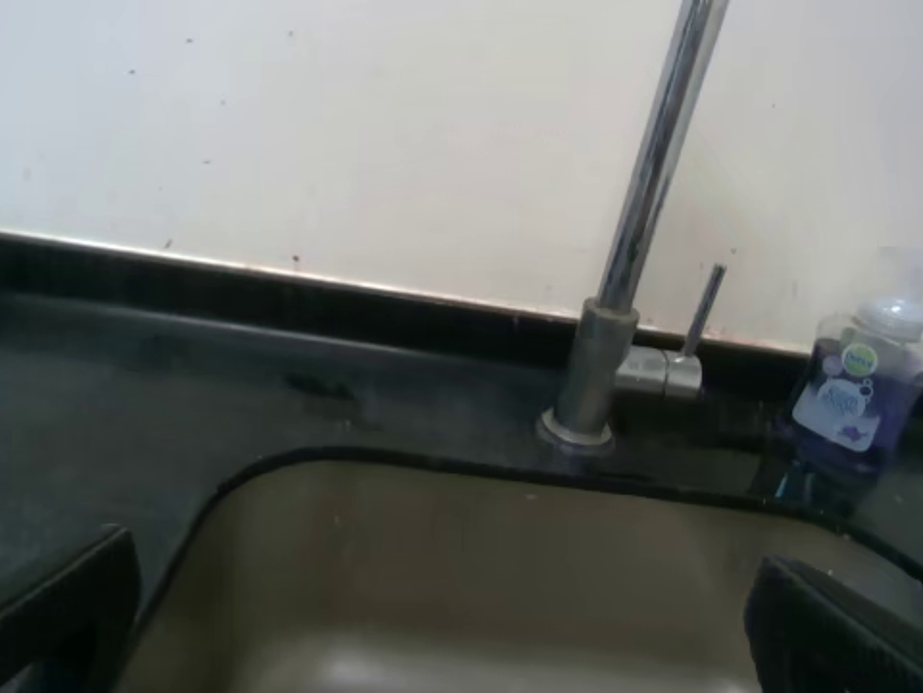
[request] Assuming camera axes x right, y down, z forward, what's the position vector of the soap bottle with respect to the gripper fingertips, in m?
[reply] (0.293, -0.021, 0.331)
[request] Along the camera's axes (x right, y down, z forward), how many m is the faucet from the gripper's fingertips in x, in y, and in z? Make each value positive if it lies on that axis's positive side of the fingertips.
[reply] (0.107, -0.027, 0.307)
